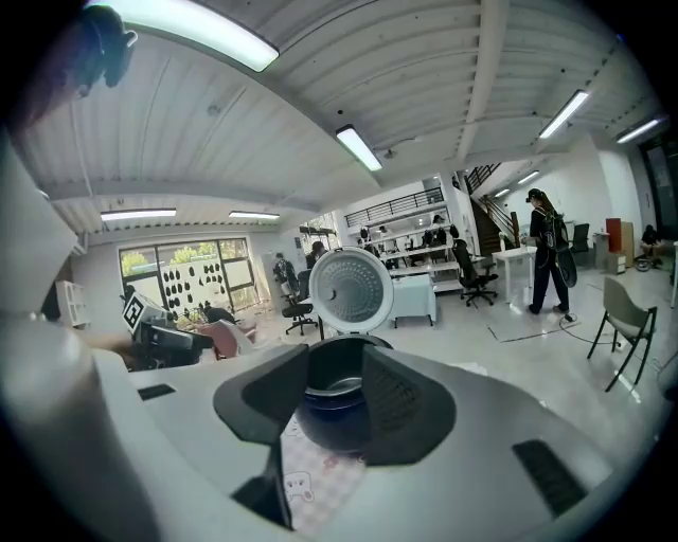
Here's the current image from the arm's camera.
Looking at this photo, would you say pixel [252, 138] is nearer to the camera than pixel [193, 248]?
Yes.

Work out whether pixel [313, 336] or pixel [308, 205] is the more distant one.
Pixel [308, 205].

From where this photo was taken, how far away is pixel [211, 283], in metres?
3.50 meters.

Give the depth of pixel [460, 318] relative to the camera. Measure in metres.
1.84 meters.

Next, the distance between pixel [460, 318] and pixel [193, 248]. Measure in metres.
5.68 meters.

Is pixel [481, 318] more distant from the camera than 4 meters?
No.

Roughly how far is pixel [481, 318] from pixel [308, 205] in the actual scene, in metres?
4.00 meters.

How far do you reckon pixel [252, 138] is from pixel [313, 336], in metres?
2.90 meters.

